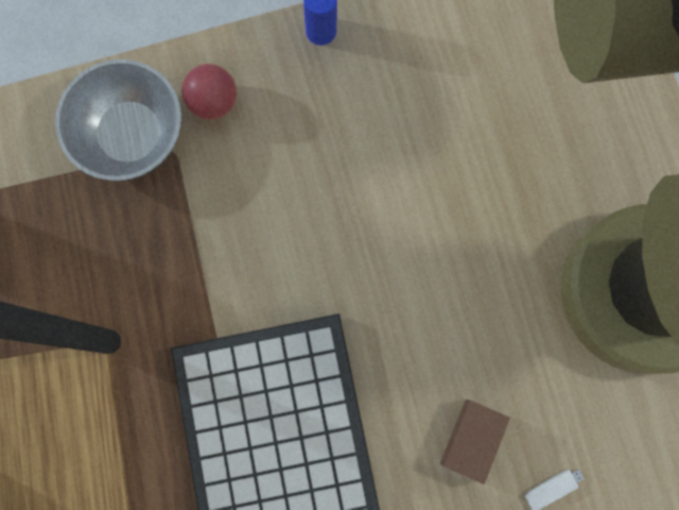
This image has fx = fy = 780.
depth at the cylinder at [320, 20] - 0.597 meters
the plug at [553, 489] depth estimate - 0.580 meters
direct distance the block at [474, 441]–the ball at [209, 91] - 0.325 meters
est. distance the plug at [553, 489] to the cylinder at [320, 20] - 0.390 meters
